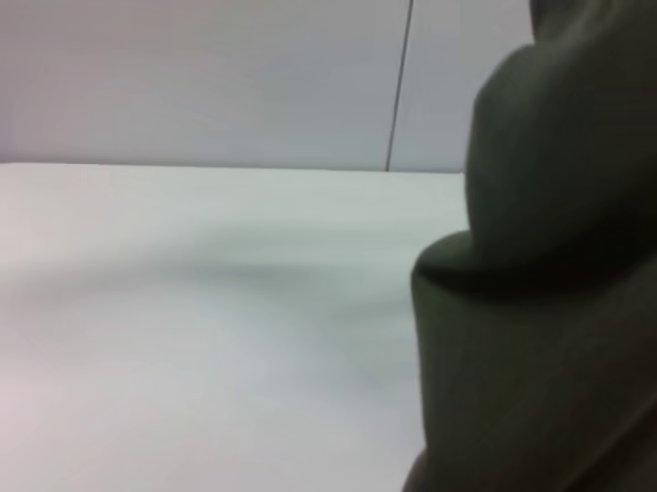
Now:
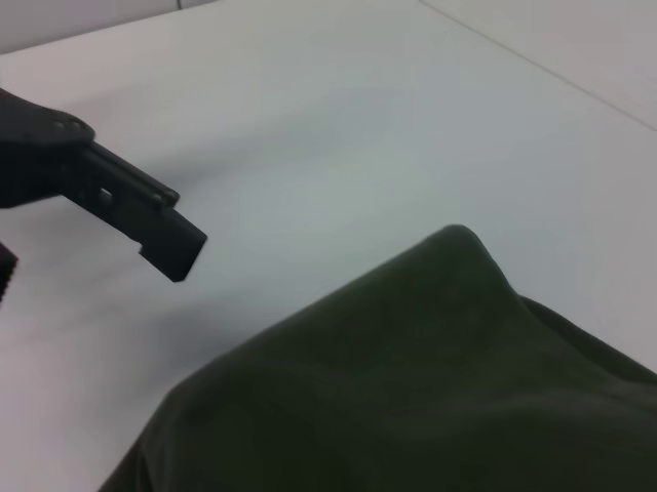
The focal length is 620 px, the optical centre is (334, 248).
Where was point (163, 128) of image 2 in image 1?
[367, 270]
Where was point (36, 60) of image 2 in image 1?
[254, 181]
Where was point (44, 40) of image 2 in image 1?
[264, 166]
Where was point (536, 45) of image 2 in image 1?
out of view
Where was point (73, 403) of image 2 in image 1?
out of view
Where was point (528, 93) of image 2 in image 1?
out of view
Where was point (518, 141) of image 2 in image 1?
out of view
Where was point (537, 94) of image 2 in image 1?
out of view
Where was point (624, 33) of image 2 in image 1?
out of view
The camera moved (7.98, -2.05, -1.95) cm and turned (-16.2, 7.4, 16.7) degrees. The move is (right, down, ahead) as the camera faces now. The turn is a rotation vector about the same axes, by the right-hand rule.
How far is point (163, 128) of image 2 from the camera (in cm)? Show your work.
In image 1: (367, 270)
Lens distortion: small
Corrected for the turn = (367, 270) rotated by (16.2, -7.4, -16.7) degrees = (266, 95)
Parallax in x = 266 − 163 = 103 px
Pixels from centre = 266 − 334 = -68 px
Depth = (focal length × move right − pixels from centre × move ahead) / parallax = (620 × 7.98 − (-68) × (-1.95)) / 103 = (4947.6 − 132.6) / 103 = 4815 / 103 = 46.7 cm
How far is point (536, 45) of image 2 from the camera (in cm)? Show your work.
In image 1: out of view, so can't triangulate
Depth by eye ≈ 52.8 cm
